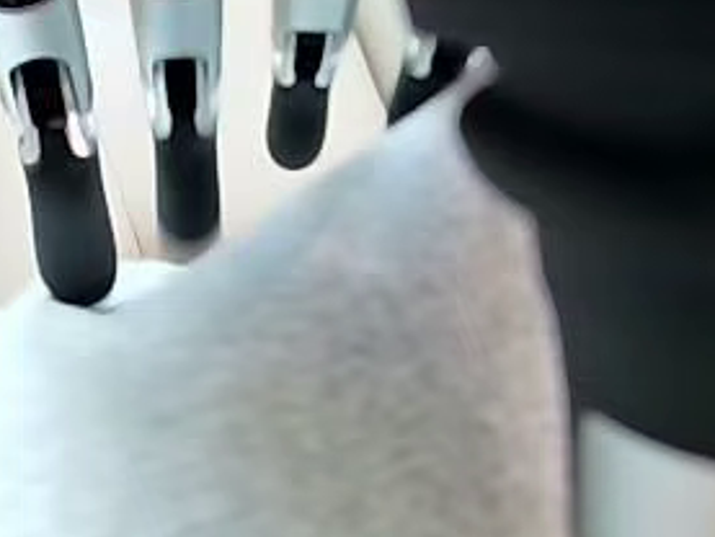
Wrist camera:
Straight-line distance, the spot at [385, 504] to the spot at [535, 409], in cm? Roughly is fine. I'd say 3 centimetres.
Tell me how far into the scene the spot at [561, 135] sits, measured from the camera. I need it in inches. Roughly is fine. 3 inches, roughly.
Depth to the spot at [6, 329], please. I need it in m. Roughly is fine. The spot at [6, 329] sits about 0.14 metres away.
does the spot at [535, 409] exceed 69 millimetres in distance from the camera Yes
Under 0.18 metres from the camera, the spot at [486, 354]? Yes
